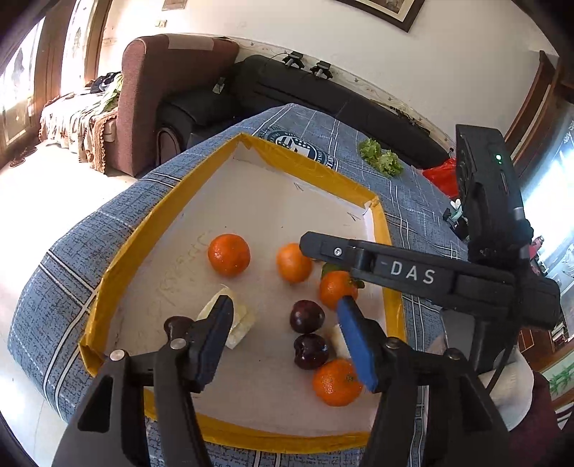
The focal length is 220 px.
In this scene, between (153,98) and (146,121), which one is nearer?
(153,98)

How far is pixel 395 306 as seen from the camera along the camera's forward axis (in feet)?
0.620

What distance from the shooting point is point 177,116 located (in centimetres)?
97.1

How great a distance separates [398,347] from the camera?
6.7 cm

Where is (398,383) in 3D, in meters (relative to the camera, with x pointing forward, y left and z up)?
(0.051, -0.034, -0.043)

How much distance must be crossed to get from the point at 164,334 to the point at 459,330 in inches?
7.54

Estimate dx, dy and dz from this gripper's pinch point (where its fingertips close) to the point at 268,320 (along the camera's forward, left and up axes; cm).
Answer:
(4.0, 1.4, -2.9)

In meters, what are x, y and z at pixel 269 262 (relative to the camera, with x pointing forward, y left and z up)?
(0.210, 0.016, -0.020)

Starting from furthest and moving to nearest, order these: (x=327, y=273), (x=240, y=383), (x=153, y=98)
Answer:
(x=153, y=98) > (x=327, y=273) > (x=240, y=383)

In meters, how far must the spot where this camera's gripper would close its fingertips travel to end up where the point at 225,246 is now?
0.067

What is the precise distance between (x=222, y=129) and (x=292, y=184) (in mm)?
1089

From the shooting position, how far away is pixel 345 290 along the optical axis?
18.7cm

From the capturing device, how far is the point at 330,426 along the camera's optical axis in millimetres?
123

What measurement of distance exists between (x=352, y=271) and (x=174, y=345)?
3.28 inches

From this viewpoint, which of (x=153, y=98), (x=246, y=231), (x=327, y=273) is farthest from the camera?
(x=153, y=98)

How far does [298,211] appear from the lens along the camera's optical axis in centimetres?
27.7

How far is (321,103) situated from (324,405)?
155.8 centimetres

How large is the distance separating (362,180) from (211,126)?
1.065 meters

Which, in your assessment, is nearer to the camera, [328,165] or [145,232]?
[145,232]

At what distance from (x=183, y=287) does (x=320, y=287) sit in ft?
0.388

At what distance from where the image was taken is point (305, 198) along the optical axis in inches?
11.88

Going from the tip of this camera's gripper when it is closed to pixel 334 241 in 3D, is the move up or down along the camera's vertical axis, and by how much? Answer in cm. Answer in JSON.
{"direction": "up", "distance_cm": 3.5}

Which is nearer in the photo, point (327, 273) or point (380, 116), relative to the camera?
point (327, 273)

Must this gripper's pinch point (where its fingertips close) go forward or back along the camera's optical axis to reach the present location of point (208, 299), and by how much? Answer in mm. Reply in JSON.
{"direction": "forward", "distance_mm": 33}

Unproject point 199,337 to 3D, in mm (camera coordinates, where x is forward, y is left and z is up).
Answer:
(79, 35, -39)

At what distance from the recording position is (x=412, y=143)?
4.251 ft

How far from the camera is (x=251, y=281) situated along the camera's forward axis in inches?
7.42
